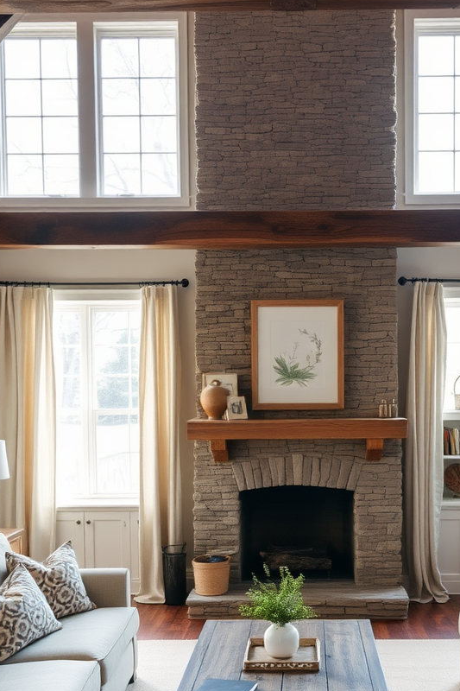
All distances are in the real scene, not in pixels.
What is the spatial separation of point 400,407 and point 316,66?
2615 mm

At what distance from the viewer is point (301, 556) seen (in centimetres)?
660

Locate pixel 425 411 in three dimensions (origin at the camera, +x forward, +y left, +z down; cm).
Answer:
(670, -153, 52)

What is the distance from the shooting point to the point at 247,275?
6.62m

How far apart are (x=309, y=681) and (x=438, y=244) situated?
3.57m

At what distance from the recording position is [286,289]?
21.6 feet

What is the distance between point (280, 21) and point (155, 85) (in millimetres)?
1141

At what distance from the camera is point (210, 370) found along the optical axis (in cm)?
660

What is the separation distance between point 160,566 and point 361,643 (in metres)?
3.03

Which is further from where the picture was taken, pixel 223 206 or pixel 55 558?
pixel 223 206

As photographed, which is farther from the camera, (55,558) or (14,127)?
(14,127)

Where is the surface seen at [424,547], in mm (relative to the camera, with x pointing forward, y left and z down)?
(6583, -1513, 1569)

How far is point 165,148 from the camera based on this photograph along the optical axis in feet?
23.5

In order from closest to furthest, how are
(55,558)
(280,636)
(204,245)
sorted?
(280,636) < (55,558) < (204,245)

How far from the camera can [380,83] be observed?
6590mm

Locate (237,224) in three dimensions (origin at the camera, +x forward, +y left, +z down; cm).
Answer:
(617, -6, -83)

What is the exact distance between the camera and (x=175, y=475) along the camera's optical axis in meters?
6.83

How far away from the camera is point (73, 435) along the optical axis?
7201mm

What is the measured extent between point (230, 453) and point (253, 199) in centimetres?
188

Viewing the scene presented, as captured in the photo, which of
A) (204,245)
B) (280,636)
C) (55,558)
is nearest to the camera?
(280,636)

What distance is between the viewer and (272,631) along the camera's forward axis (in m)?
3.77

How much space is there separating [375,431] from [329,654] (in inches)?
100

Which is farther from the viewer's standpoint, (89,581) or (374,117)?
(374,117)
